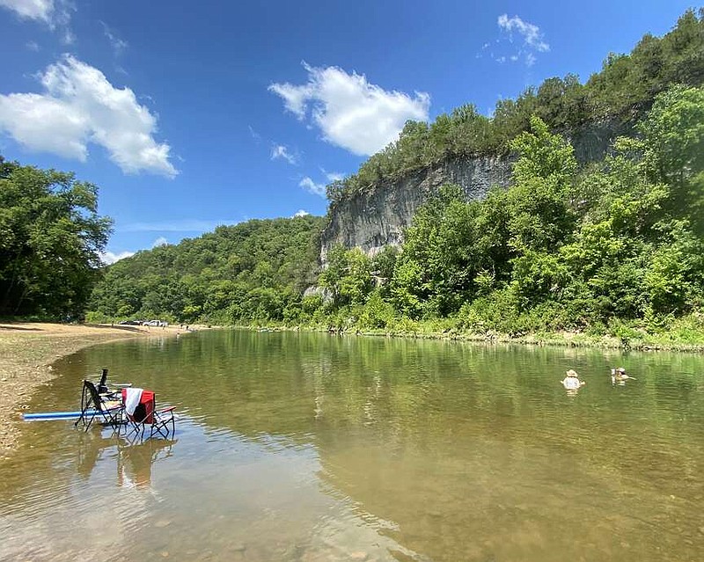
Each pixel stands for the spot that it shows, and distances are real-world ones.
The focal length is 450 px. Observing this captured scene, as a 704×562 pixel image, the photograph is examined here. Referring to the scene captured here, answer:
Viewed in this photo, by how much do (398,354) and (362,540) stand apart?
964 inches

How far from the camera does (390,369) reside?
22.5m

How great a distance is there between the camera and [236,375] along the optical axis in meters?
20.7

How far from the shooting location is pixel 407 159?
76.8 metres

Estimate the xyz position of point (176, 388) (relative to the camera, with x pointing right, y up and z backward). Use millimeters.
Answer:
(-6864, -4197, -17406)

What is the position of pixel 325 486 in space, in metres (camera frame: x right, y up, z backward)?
(-0.47, -3.60, -7.78)

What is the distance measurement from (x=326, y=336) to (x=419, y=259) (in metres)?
17.7

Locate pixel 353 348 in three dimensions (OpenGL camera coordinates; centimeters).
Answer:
(11, -557, -3662)

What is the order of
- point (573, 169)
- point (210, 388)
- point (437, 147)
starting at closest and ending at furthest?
point (210, 388) → point (573, 169) → point (437, 147)

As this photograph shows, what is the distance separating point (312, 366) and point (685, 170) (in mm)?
35346

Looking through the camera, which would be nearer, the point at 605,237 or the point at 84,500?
the point at 84,500

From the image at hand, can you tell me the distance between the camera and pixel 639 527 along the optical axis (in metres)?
6.02

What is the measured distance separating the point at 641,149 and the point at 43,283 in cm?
6378

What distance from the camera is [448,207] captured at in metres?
62.5

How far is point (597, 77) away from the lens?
5859cm

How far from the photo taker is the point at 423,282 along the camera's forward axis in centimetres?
6100

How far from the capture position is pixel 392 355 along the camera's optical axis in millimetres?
29641

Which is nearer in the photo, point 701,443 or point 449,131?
point 701,443

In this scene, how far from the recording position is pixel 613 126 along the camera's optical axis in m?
52.5

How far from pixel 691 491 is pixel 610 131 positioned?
5642cm

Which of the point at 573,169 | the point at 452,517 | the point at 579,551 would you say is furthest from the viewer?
the point at 573,169

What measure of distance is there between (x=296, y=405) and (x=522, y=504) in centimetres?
870

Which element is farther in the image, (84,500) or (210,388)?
(210,388)
